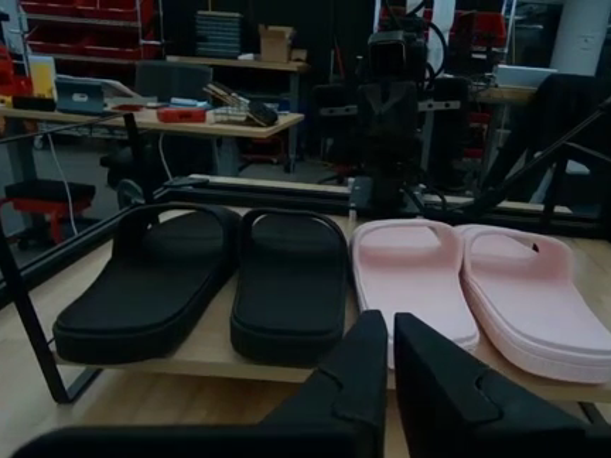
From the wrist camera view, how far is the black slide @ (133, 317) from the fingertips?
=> I estimate 9.7 inches.
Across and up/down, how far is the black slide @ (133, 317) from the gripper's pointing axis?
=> Move the gripper 6.0 inches to the left and 3.3 inches down.
